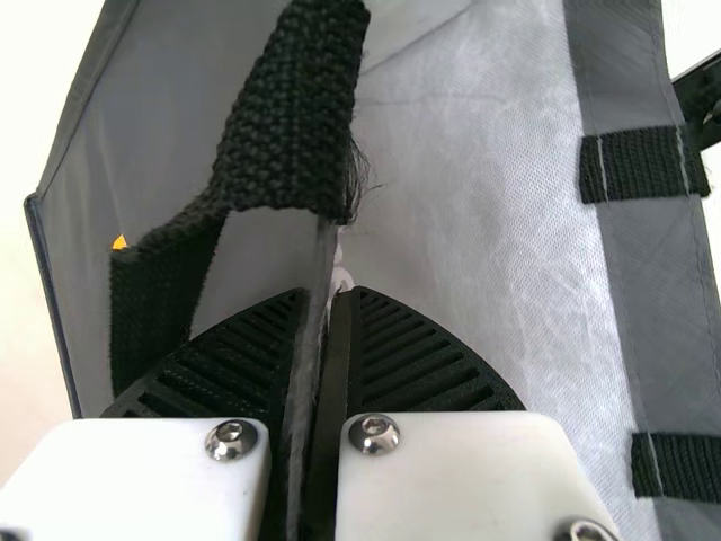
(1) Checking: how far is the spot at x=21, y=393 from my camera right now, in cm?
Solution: 39.1 centimeters
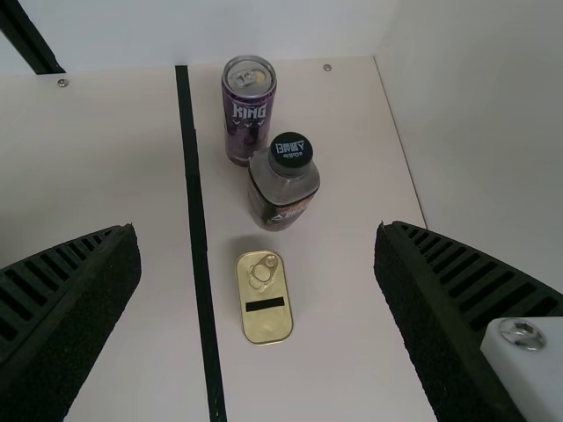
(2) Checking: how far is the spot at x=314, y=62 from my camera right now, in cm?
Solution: 55.9 centimeters
